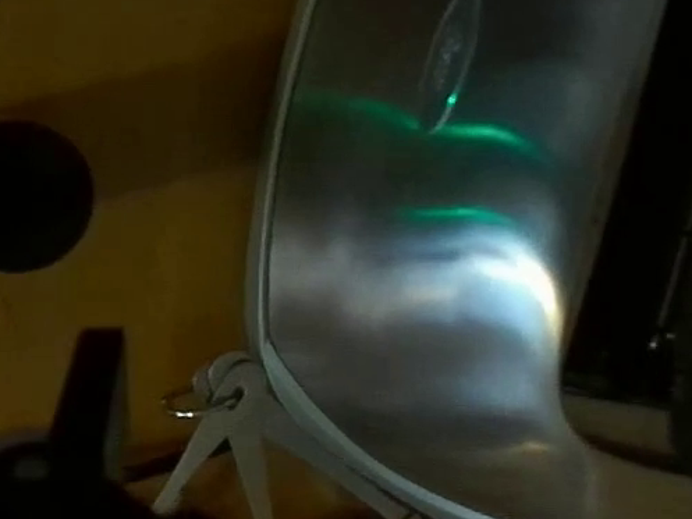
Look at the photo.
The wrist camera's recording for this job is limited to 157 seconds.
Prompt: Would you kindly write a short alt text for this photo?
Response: A shiny, curved silvery object with a glowing light rests near a metal ring in a dim, brownish setting.

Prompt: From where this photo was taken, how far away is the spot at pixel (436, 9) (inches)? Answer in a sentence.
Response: The camera is separated from the spot at pixel (436, 9) by 11.3 inches.

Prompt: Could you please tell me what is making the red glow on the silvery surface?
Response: The glow is green, not red; it seems to come from a small light.

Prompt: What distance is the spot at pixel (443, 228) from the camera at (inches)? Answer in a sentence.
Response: The distance between the camera and the spot at pixel (443, 228) comes out to 11.0 inches.

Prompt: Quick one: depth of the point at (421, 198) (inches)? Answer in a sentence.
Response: The distance between the camera and the point at (421, 198) comes out to 11.2 inches.

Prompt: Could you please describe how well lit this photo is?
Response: The photo is rather dim, with dark areas around the edges and a bright reflection on the shiny metallic surface.

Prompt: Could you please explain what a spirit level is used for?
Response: A spirit level is used to check whether a surface is perfectly horizontal or vertical.

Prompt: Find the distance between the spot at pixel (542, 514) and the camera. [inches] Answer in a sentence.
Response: Measured from the camera, the spot at pixel (542, 514) is 11.2 inches away.

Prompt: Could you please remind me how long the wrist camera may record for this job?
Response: The wrist camera may record for up to 157 seconds.

